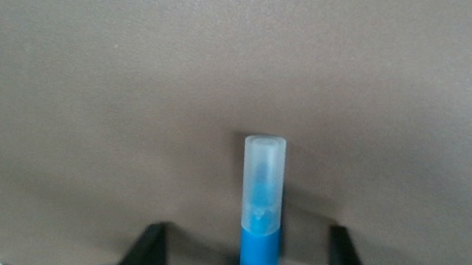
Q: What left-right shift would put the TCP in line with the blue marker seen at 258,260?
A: I'd say 0.4 cm to the right.
